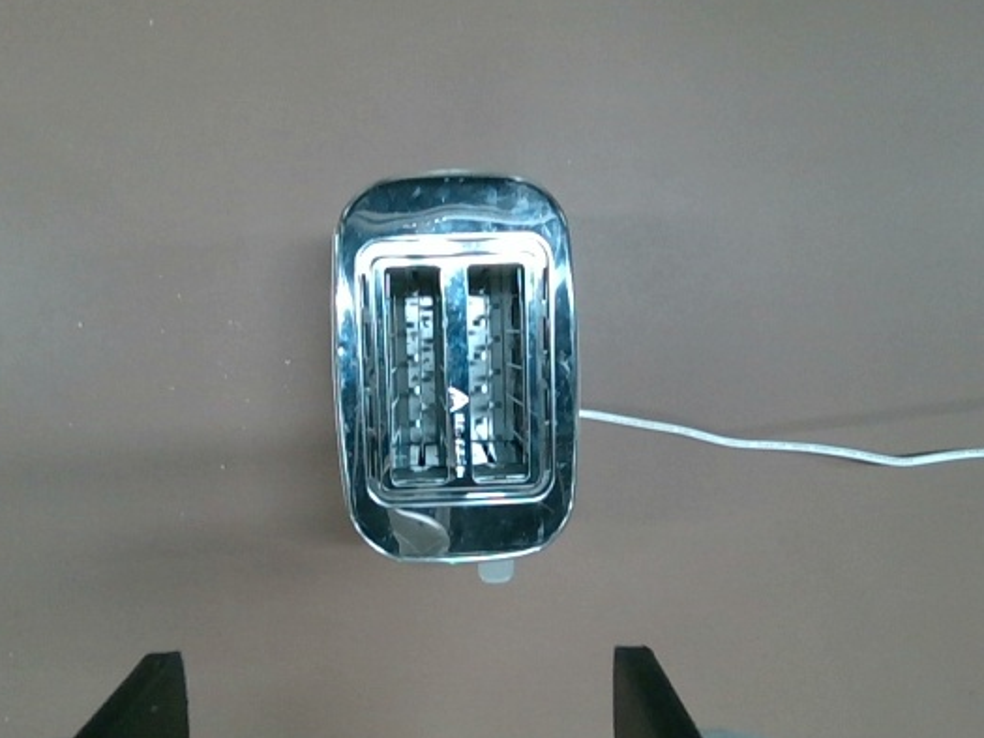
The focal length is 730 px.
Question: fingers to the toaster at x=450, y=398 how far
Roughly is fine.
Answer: From the end effector fingertips to the toaster at x=450, y=398 it is 31 cm.

